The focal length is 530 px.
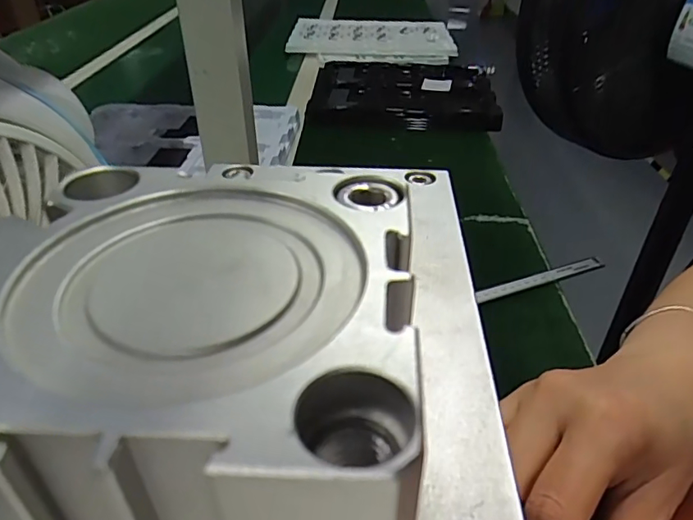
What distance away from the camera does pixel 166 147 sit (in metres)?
0.725

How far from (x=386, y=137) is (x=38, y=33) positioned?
1039 mm

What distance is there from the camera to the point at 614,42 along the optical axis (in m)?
0.561

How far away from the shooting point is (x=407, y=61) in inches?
43.23

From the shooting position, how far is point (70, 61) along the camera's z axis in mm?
1265

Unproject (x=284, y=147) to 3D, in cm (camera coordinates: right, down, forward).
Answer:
(-8.3, -15.2, 71.7)

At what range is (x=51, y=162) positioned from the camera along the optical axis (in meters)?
0.307

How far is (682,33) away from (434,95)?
0.430 metres

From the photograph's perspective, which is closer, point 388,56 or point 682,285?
point 682,285

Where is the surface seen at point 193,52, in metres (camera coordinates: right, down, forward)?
(-0.116, -0.159, 0.410)

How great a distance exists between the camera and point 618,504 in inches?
7.65

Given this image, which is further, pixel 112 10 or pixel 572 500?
pixel 112 10

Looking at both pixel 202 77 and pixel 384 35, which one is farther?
pixel 384 35

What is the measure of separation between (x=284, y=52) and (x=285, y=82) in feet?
0.238

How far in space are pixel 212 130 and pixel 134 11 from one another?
40.71 inches

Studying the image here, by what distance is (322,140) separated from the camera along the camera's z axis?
0.814 metres

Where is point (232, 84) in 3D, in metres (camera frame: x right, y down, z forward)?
(-0.092, -0.143, 0.434)

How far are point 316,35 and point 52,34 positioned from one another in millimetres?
662

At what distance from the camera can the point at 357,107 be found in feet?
2.837

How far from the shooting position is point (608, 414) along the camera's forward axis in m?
0.183

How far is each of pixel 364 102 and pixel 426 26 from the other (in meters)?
0.618

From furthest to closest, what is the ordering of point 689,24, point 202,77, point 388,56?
point 388,56, point 689,24, point 202,77

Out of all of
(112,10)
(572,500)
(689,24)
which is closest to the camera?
(572,500)
